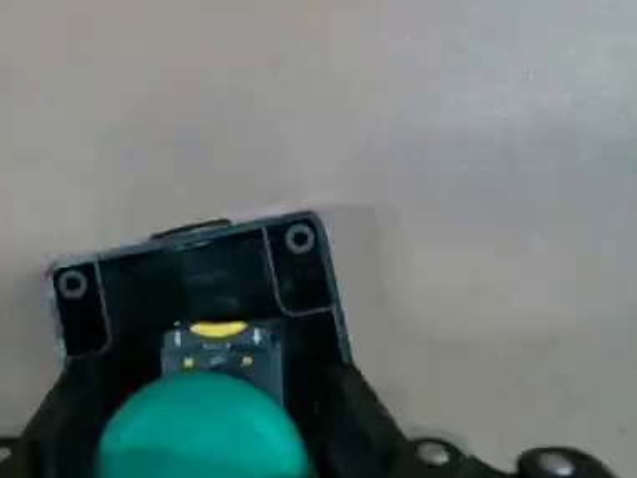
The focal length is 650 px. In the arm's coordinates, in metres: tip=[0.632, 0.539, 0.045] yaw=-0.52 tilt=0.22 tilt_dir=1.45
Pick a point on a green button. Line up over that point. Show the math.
Green button: at (199, 465)
Spot straight below the gripper: (220, 376)
Error right in the image ~ 0.001 m
Error up in the image ~ -0.008 m
Image right, in the arm's axes = (cos(yaw), sin(yaw)) = (cos(-0.52), sin(-0.52)) = (0.868, -0.497)
Image up, in the arm's axes = (-sin(yaw), cos(yaw)) = (0.497, 0.868)
Move = error right * image right + error up * image up = 0.001 * (0.868, -0.497) + (-0.008) * (0.497, 0.868) = (-0.003, -0.007) m
New position = tip + move = (0.632, 0.539) + (-0.003, -0.007) = (0.629, 0.532) m
Distance to move = sqrt((-0.003)**2 + (-0.007)**2) = 0.008 m
Lined up to begin with (within 0.02 m)? 0.008 < 0.02, so yes
